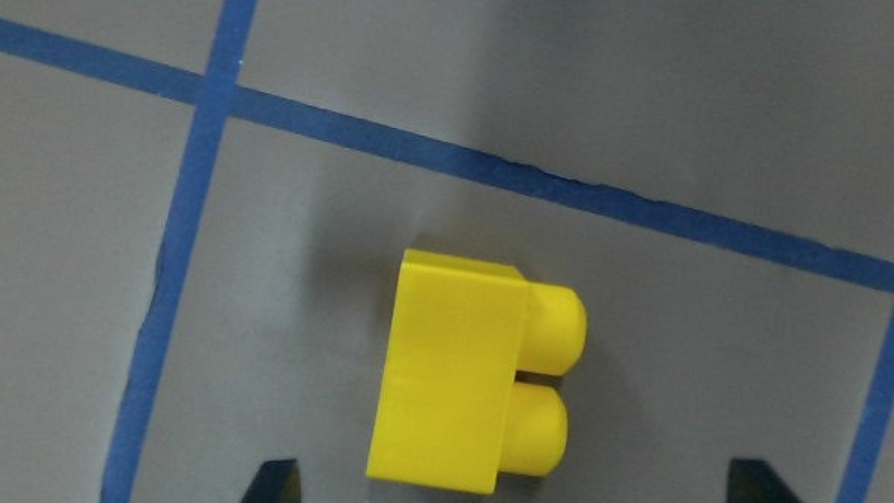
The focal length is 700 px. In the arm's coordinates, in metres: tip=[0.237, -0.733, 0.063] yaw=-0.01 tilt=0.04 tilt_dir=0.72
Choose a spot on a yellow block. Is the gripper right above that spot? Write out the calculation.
Yellow block: pixel (455, 423)
Going straight down, the gripper lands at: (508, 430)
Error right in the picture ≈ -0.014 m
Error up in the picture ≈ 0.003 m
Picture right, in the arm's axes = (cos(yaw), sin(yaw)) = (cos(-0.01), sin(-0.01)) = (1.000, -0.010)
Picture up, in the arm's axes = (-sin(yaw), cos(yaw)) = (0.010, 1.000)
Move = error right * picture right + error up * picture up = -0.014 * (1.000, -0.010) + 0.003 * (0.010, 1.000) = (-0.014, 0.003) m
Target = tip + move = (0.237, -0.733) + (-0.014, 0.003) = (0.223, -0.730) m
Length of the move = sqrt((-0.014)^2 + 0.003^2) = 0.014 m
Lined up (within 0.02 m)? 0.014 < 0.02, so yes
